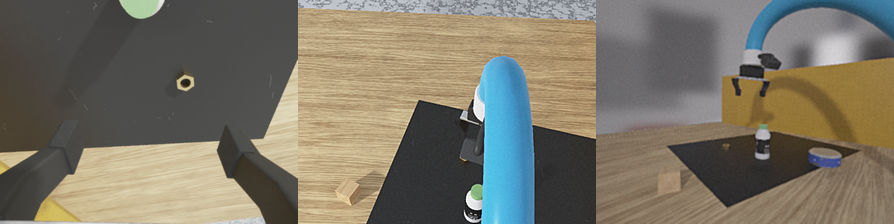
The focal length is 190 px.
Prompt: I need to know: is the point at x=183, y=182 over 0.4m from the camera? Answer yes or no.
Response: yes

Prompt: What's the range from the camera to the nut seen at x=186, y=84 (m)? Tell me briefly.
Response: Estimated at 0.310m.

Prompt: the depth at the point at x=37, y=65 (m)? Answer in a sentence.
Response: It's 0.297m away.

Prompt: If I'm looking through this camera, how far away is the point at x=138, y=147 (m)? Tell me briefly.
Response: Depth: 0.421m.

